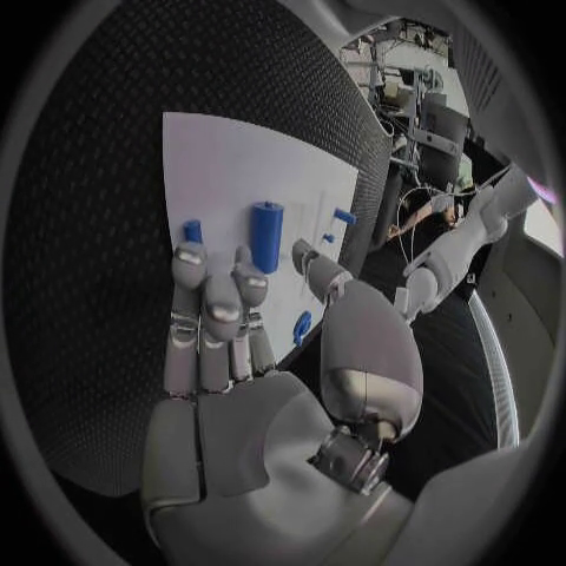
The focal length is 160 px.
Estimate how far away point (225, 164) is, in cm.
12.1
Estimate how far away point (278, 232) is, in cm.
15.5
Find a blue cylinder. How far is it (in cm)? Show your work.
Pixel: (267, 234)
Opposite edges: (248, 237), (280, 238)
Size in pixels = sqrt((280 - 248)**2 + (238 - 237)**2) = 32 px
Real size ~ 3.3 cm
Distance from the camera = focal length * real size / size in pixels = 160 * 3.3 / 32 = 16.5 cm
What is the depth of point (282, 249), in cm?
22.1
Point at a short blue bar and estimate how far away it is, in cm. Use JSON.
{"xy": [193, 231], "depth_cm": 11.1}
